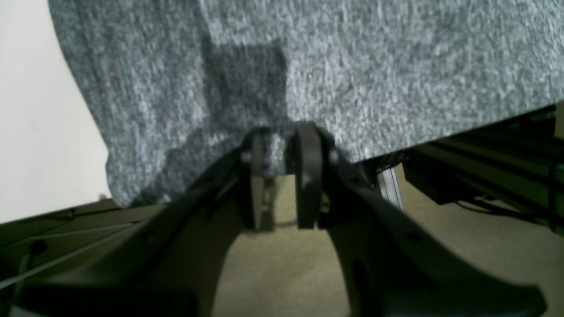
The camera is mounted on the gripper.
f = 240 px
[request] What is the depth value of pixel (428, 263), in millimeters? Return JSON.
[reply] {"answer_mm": 51}
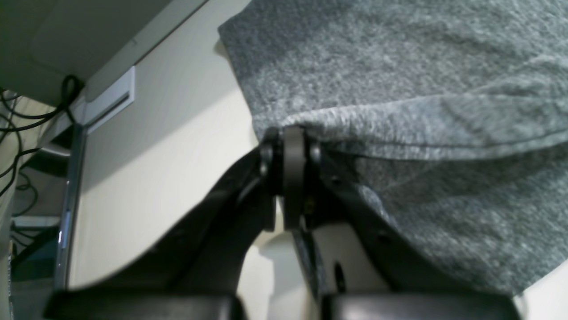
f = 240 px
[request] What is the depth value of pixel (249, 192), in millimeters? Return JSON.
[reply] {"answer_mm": 88}
